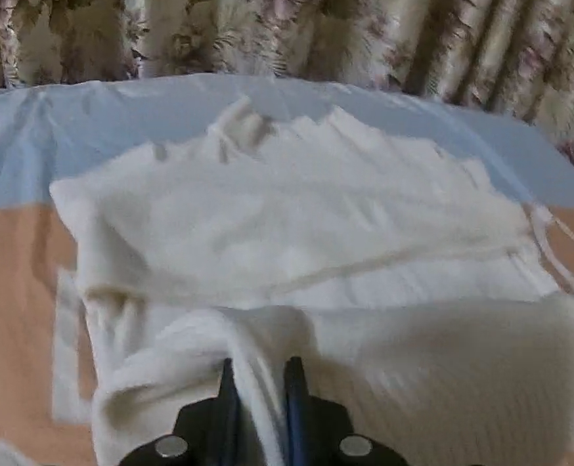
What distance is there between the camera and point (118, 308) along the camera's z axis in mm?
222

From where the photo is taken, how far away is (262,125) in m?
0.396

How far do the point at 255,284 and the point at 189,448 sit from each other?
18.7 centimetres

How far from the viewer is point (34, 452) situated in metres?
0.156

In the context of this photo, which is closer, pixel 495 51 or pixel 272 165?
pixel 272 165

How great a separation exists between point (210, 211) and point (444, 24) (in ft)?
2.174

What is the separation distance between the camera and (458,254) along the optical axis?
0.320m

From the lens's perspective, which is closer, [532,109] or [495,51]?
[495,51]

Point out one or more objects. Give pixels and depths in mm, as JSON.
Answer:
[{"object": "cream knitted sweater", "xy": [326, 227], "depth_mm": 295}]

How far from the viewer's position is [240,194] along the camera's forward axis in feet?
0.981

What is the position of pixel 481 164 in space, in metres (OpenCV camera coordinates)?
(0.225, -0.082, 0.424)

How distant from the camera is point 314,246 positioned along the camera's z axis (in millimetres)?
282

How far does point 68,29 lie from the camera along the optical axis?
0.551m

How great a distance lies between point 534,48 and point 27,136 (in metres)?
0.891

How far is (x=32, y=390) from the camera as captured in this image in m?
0.180

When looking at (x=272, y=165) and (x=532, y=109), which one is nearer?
(x=272, y=165)

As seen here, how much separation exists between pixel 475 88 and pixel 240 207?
0.685m

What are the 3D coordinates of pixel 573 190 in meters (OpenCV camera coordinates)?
(0.433, -0.073, 0.498)
